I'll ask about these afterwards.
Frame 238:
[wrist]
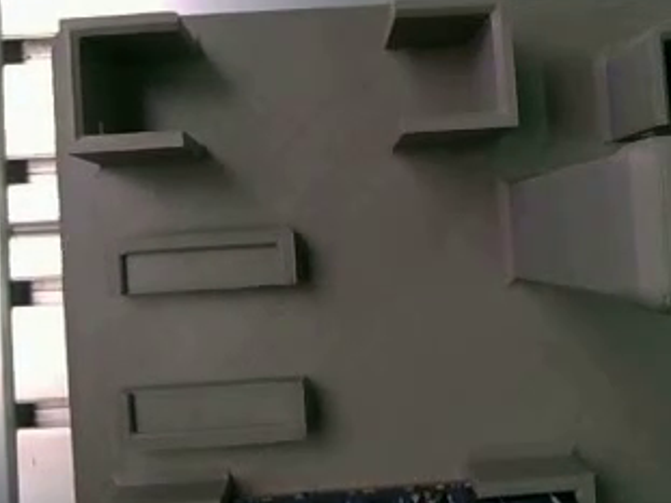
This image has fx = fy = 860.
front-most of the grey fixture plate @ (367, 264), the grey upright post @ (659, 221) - the grey upright post
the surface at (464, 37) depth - 26 cm
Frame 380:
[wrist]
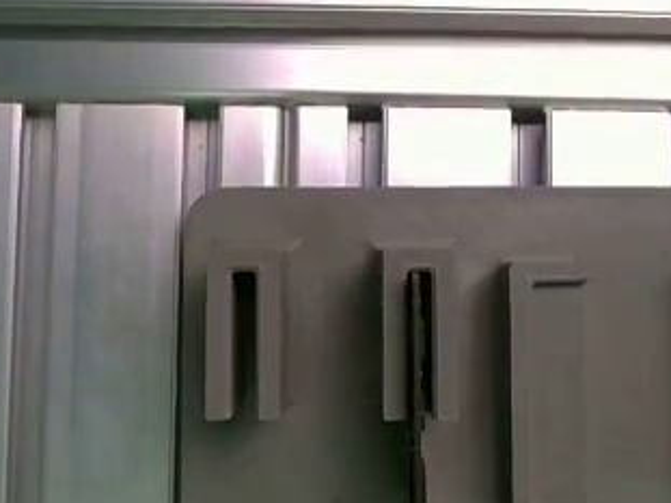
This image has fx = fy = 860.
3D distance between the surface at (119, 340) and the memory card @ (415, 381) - 7 cm
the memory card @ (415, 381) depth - 17 cm
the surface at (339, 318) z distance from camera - 20 cm
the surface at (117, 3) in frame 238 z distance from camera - 28 cm
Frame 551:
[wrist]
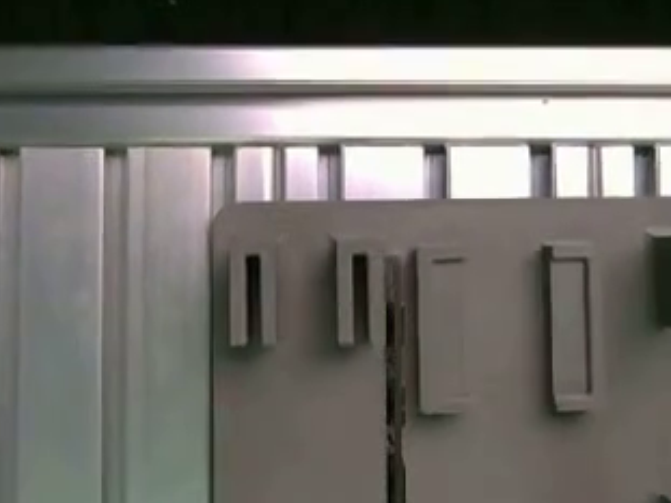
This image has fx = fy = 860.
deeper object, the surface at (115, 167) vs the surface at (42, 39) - the surface at (42, 39)
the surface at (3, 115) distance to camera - 31 cm
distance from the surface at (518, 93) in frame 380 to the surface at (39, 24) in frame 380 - 12 cm
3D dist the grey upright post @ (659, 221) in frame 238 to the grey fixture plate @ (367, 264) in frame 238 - 14 cm
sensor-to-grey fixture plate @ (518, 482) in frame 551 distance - 31 cm
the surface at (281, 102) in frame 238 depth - 27 cm
